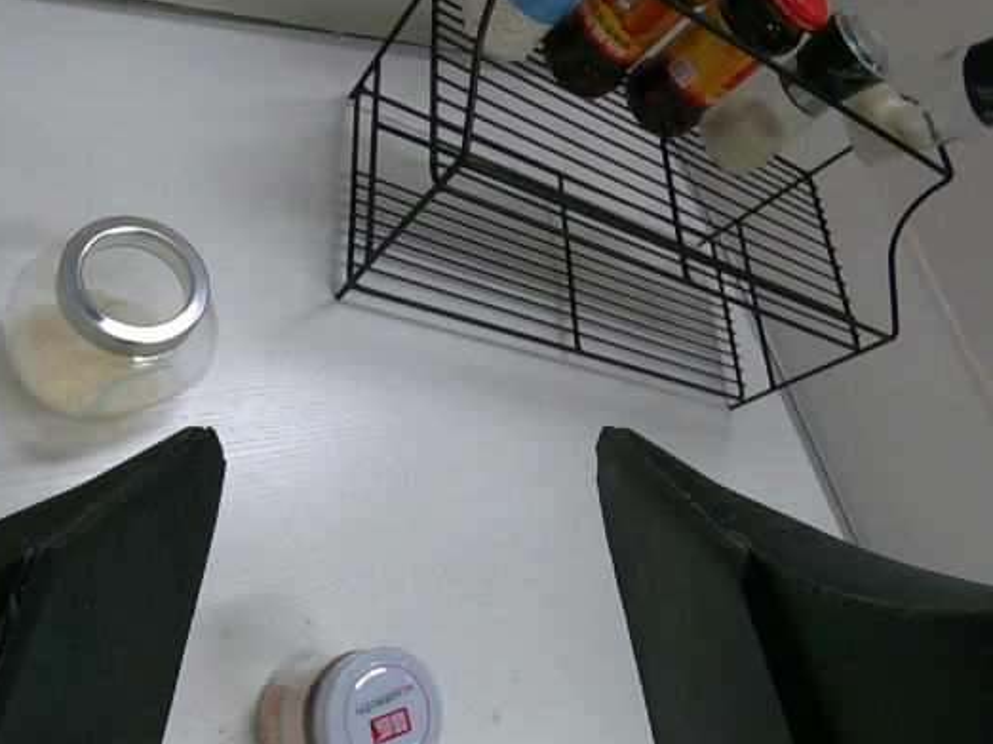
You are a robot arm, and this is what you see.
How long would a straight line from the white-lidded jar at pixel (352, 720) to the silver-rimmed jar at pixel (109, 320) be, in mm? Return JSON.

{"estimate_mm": 211}

